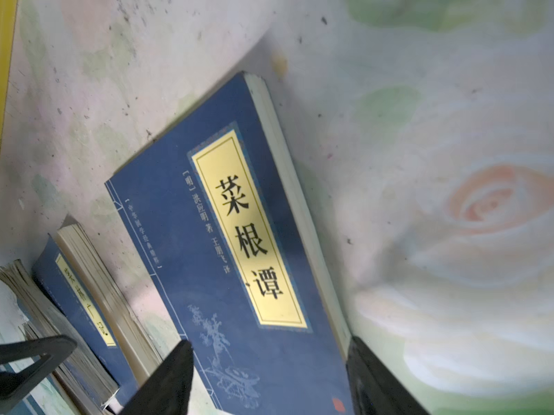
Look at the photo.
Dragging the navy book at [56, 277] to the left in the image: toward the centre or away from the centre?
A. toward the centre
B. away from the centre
B
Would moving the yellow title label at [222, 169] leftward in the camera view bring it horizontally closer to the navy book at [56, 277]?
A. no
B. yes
B
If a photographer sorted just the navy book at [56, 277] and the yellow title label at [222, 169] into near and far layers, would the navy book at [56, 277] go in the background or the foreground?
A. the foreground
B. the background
B
